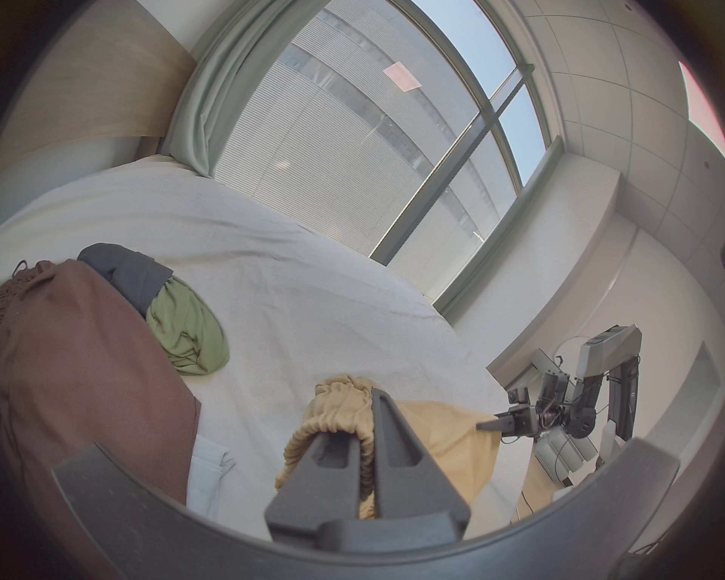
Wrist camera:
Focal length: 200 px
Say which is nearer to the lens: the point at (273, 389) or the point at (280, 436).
point at (280, 436)
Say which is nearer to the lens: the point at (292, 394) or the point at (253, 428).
point at (253, 428)
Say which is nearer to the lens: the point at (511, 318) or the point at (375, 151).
point at (375, 151)
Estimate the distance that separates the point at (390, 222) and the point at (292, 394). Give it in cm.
145.7
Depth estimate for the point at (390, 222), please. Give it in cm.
149.7
